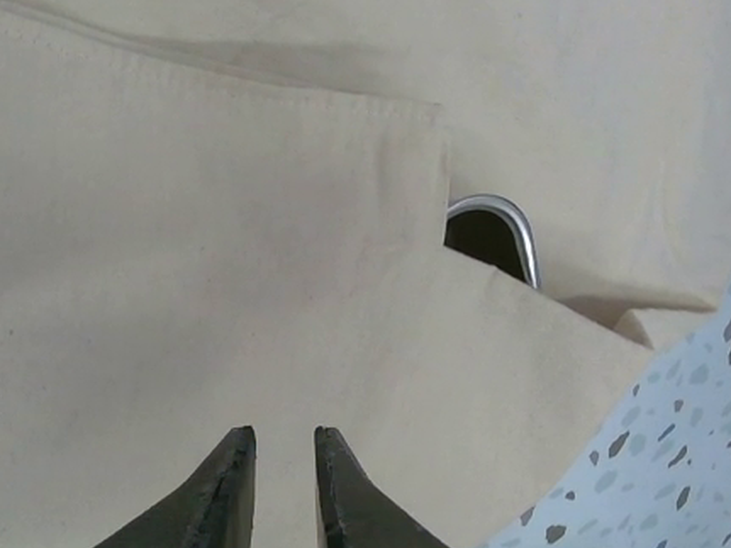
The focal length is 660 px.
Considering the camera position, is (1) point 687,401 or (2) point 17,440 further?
(1) point 687,401

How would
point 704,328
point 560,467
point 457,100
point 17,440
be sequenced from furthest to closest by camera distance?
1. point 704,328
2. point 560,467
3. point 457,100
4. point 17,440

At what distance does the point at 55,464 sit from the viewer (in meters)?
0.190

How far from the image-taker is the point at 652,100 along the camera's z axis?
32.5cm

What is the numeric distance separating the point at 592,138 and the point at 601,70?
1.16 inches

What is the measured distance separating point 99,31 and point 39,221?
2.34 inches

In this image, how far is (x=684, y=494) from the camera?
1.595 ft

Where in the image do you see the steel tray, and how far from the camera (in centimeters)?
(502, 228), 24.3 centimeters

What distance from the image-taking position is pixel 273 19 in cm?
22.2

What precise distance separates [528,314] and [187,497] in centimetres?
18.6

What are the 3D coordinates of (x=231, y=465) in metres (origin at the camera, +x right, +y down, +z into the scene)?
(-0.023, 0.033, 0.112)

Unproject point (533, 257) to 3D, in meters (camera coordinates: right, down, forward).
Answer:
(0.063, -0.006, 0.255)

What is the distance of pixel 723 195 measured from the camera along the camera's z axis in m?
0.379

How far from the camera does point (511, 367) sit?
26.7 centimetres

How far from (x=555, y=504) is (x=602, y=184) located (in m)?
0.202

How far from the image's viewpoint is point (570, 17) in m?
0.283

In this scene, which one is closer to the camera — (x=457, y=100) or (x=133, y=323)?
(x=133, y=323)

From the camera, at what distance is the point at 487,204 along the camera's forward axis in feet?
0.769
